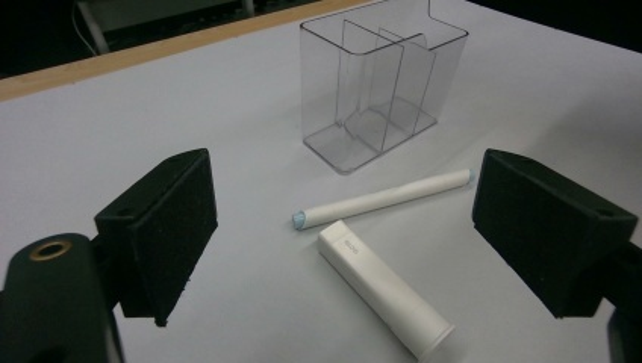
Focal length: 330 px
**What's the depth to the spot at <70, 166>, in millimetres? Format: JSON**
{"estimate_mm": 269}

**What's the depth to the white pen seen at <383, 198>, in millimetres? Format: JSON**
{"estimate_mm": 240}

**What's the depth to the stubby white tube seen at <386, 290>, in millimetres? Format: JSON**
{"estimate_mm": 178}

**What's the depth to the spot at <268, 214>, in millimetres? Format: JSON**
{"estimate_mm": 240}

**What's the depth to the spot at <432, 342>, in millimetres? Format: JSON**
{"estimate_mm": 159}

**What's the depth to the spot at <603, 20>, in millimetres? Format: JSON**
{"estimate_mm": 567}

